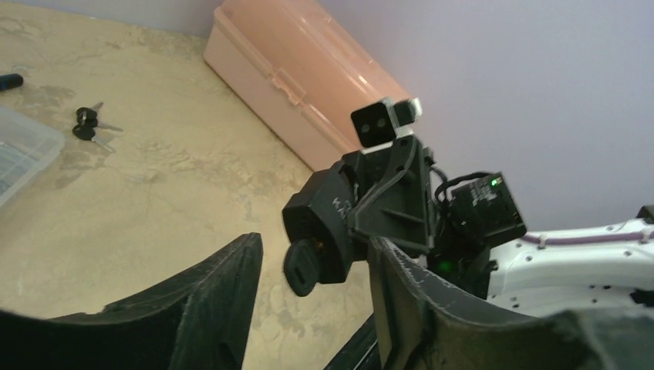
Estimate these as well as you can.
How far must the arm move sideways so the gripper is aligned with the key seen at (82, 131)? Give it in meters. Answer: left 0.323 m
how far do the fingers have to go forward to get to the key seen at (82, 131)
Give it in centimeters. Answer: 26.7 cm
